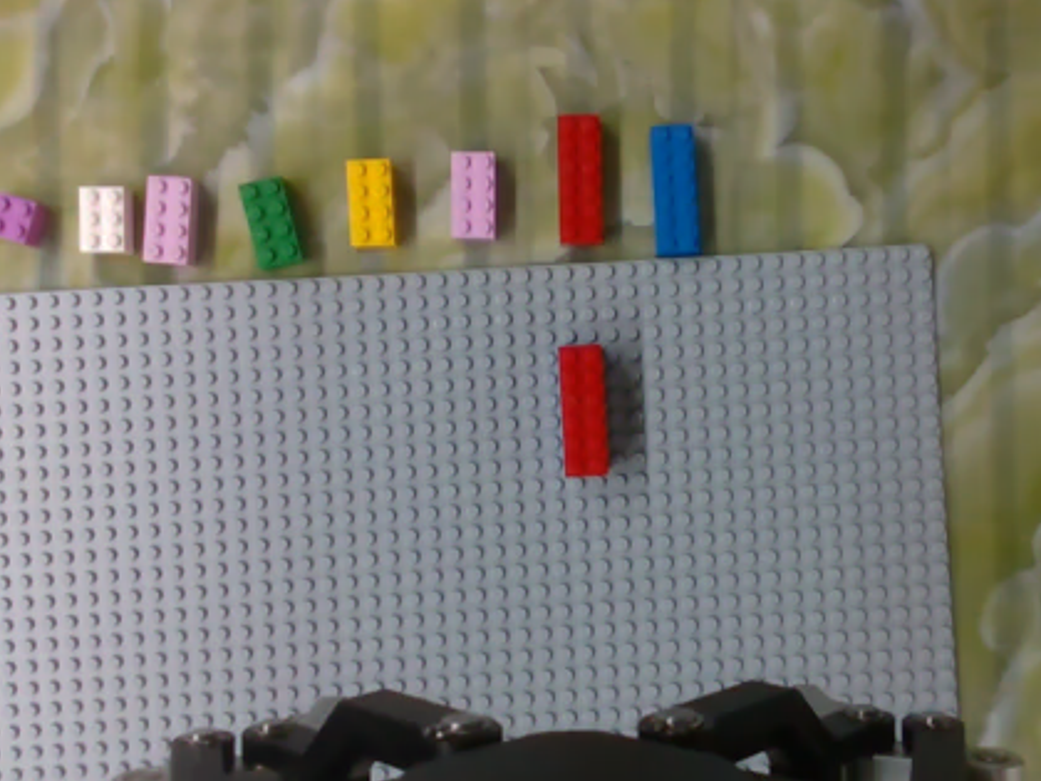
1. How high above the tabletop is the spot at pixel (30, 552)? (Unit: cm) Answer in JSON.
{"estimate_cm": 0.0}
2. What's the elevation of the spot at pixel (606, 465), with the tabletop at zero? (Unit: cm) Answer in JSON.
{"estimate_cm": 1.6}
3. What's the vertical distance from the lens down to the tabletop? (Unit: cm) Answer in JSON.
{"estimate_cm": 42.4}
